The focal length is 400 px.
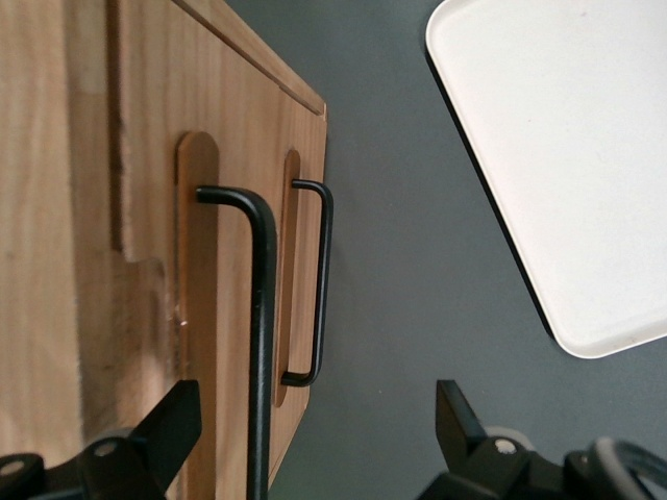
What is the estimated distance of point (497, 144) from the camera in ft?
1.302

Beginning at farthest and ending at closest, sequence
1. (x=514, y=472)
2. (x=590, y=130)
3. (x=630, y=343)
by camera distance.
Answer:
1. (x=630, y=343)
2. (x=590, y=130)
3. (x=514, y=472)

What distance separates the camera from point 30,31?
0.102 metres

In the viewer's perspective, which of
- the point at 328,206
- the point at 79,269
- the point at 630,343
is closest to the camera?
the point at 79,269

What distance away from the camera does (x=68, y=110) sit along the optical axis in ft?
0.344

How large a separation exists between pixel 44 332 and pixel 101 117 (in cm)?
6.6

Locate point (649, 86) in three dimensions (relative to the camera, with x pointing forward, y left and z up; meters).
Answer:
(0.367, -0.287, 0.151)

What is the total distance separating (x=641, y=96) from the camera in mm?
369

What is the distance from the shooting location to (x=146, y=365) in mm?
151

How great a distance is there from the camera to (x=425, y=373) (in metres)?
0.455

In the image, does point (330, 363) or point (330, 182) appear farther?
point (330, 363)

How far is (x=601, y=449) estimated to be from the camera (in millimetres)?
93

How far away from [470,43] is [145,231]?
1.215 ft

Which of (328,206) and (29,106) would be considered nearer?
(29,106)

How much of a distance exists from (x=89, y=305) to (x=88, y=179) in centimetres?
3.7

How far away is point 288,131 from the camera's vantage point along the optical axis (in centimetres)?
29.2

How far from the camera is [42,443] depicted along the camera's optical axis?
0.124 meters

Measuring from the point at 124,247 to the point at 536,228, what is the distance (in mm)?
386

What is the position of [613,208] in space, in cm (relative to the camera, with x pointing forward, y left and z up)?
(39.0, -26.9, 4.1)

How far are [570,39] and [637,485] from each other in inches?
16.15

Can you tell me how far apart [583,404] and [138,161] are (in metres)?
0.486

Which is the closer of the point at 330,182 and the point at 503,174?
the point at 503,174

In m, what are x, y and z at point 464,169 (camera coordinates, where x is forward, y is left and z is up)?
(0.409, -0.128, 0.083)
